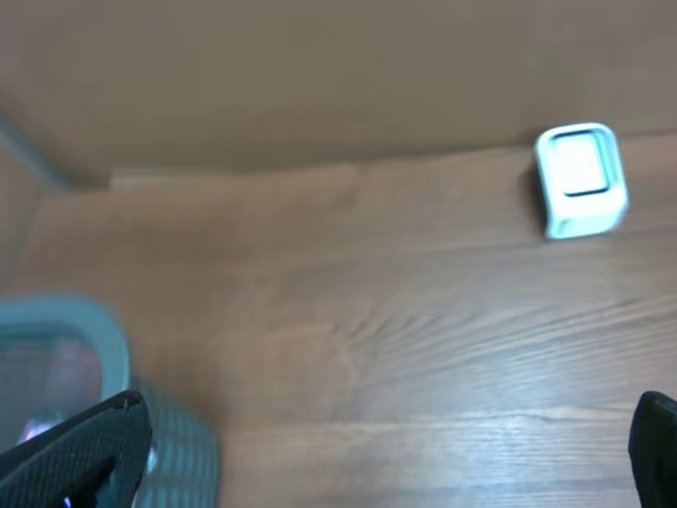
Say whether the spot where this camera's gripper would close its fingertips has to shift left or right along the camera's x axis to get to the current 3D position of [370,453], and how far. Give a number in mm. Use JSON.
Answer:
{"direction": "right", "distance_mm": 27}

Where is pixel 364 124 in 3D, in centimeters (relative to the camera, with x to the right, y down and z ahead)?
(3.9, -18.6, 66.1)

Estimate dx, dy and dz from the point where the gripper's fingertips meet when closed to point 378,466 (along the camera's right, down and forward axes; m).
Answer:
(0.036, 0.194, 0.394)

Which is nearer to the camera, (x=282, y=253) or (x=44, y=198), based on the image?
(x=282, y=253)

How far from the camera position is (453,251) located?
0.596 metres

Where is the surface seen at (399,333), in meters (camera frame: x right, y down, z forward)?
(0.076, 0.097, 0.555)

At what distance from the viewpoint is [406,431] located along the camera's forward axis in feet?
1.641

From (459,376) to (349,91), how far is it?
0.389 m

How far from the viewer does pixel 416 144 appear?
690 mm

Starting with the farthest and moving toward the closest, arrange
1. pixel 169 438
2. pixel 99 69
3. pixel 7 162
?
1. pixel 7 162
2. pixel 99 69
3. pixel 169 438

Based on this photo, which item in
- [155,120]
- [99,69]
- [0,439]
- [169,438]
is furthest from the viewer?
[155,120]

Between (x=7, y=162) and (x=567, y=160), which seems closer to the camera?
(x=567, y=160)

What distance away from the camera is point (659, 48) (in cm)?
52.0

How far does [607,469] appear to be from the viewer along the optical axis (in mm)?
446

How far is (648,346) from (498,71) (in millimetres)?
379

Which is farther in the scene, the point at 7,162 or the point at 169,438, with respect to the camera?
the point at 7,162

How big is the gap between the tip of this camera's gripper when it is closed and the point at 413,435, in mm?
441

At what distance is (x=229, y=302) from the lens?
0.615 meters

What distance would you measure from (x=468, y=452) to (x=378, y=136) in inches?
17.40

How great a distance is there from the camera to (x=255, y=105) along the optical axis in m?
0.639

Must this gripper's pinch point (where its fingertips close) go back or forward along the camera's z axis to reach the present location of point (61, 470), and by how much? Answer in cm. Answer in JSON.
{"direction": "back", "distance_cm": 2.1}

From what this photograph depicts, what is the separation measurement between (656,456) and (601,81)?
62.8 centimetres

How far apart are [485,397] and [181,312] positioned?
0.398 m

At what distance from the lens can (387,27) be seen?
52.2 cm

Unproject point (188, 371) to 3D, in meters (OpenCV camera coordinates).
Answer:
(-0.182, 0.144, 0.578)

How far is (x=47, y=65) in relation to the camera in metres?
0.605

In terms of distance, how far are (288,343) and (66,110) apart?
45.2cm
